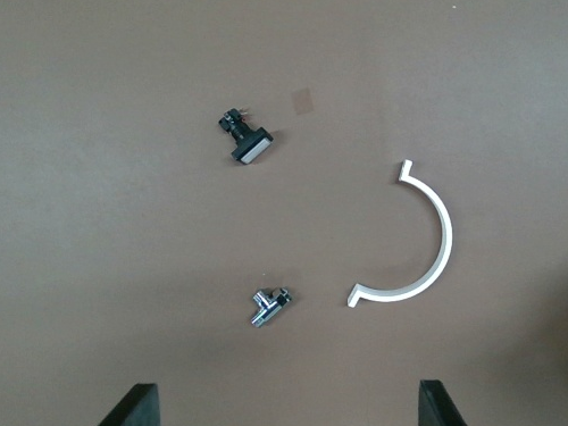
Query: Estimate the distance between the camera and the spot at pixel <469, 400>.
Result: That's 549 mm.
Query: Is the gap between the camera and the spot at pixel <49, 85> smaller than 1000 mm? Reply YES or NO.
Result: YES
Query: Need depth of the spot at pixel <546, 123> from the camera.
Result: It's 515 mm away.
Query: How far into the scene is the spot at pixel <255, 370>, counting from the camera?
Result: I'd say 583 mm.
